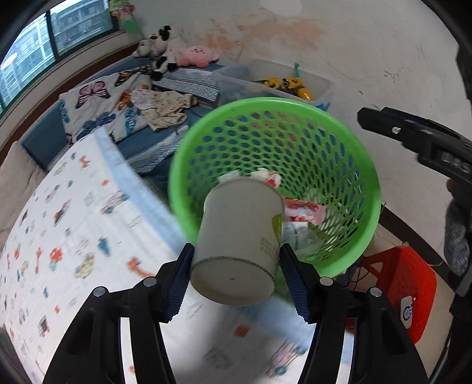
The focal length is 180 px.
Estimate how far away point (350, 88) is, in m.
0.534
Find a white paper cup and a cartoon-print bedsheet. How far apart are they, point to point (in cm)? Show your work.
White paper cup: at (235, 263), depth ≈ 8.6 cm
Cartoon-print bedsheet: at (91, 227), depth ≈ 20.0 cm
Offset in the image plane ≈ 20.9 cm
Depth offset = 20.0 − 8.6 = 11.4 cm
Distance = √(offset in the image plane² + depth offset²) = √(20.9² + 11.4²) = 23.8 cm
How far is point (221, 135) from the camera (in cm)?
27.7
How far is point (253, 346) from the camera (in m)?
0.133
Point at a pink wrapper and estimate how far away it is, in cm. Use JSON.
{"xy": [297, 209], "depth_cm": 28.2}
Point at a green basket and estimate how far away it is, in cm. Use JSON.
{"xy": [323, 165], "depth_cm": 29.4}
